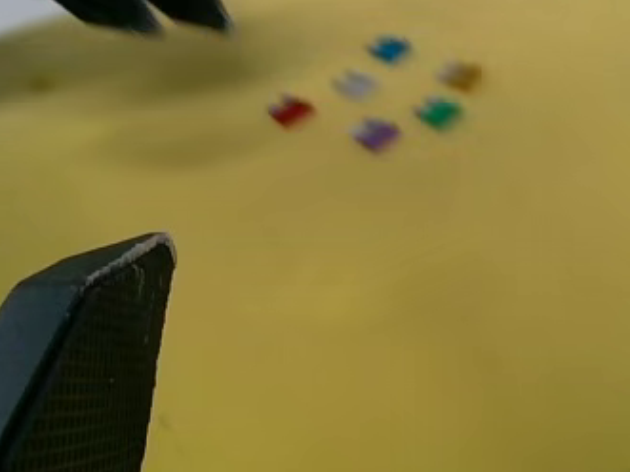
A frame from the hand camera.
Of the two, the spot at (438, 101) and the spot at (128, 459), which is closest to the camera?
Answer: the spot at (128, 459)
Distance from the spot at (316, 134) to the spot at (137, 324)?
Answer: approx. 258 mm
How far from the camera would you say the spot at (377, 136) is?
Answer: approx. 337 mm
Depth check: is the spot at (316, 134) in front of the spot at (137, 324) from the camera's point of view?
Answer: no
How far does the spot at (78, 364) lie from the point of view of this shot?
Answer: approx. 72 mm
